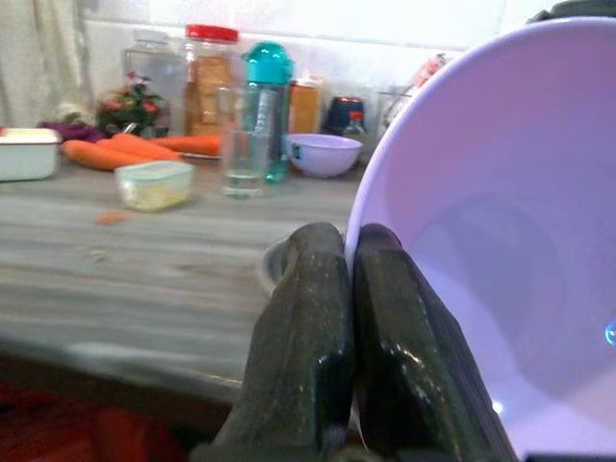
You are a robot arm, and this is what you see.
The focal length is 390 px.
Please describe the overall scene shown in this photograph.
A dark two-fingered gripper is holding the rim of a lilac vessel in the foreground. Behind it is a greyish surface with carrots, food containers, jars, a bottle and other kitchen items near a pale tiled wall. A curtain hangs at the far left, and something red is visible below the edge of the surface.

what depth is the bowl wall seen at [481, 242] at
(Unit: centimetres)
12.9

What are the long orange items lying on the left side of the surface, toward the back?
They are carrots.

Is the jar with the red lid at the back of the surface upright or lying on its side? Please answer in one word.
Upright

what depth is pixel [65, 113] at
(Unit: centimetres)
92.2

Depth estimate for pixel [181, 396], please. (Unit: centimetres)
22.7

Compare pixel [86, 335] with pixel [222, 173]: which one is closer to the camera?
pixel [86, 335]

